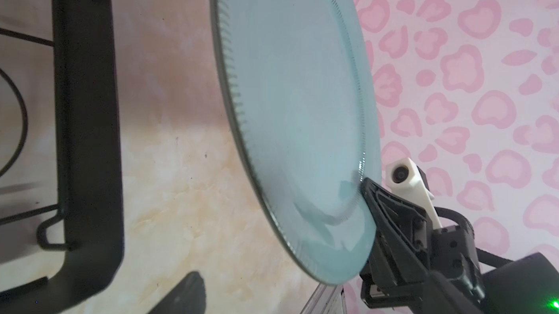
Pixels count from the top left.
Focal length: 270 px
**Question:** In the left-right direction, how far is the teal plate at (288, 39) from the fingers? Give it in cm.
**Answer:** 1.0 to the left

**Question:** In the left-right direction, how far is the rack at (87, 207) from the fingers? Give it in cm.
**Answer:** 11.9 to the left

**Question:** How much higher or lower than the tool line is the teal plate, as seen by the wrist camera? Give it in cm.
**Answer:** 6.7 up

